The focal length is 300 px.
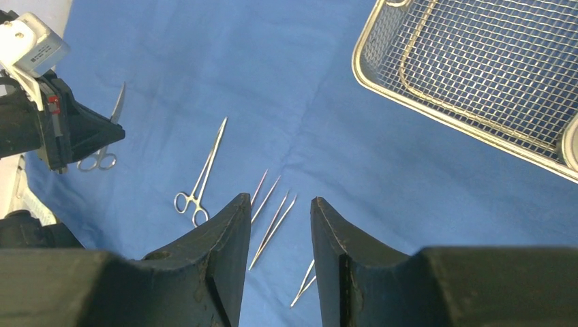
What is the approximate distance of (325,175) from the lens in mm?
324

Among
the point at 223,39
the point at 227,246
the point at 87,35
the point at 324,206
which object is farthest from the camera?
the point at 87,35

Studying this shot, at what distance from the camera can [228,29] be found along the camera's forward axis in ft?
1.257

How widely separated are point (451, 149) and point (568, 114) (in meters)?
0.083

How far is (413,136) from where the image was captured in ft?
0.921

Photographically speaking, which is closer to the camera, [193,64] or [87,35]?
[193,64]

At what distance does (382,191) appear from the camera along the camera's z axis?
29.5 centimetres

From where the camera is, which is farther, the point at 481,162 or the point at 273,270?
the point at 273,270

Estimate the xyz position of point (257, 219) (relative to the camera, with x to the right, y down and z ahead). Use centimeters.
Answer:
(-3.5, 6.5, 36.8)

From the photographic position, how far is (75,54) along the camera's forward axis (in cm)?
56.2

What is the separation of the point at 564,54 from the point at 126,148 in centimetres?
55.4

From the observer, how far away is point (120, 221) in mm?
506

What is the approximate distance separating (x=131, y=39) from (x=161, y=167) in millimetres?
221

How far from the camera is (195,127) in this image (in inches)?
16.35

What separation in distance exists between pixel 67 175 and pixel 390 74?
0.625m

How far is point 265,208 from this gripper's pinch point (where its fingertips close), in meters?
0.216

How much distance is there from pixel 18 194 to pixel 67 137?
22.10 inches

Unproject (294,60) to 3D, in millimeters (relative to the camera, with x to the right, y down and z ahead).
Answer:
(10, -123, 339)

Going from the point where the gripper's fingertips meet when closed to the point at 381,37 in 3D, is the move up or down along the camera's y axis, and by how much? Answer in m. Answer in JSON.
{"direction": "up", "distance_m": 0.131}

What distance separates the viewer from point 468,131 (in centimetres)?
20.3

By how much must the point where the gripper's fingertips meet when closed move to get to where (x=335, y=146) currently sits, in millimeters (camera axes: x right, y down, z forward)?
(57, -40, 169)

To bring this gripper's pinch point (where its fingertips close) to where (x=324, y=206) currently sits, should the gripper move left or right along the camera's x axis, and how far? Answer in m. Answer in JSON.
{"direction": "right", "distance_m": 0.019}

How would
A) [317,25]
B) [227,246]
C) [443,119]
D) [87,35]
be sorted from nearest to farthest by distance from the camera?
[227,246]
[443,119]
[317,25]
[87,35]

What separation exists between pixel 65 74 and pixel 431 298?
74.1 centimetres

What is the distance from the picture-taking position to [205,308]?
0.215 ft

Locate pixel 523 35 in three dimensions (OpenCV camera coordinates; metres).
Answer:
(0.193, -0.107, 0.237)
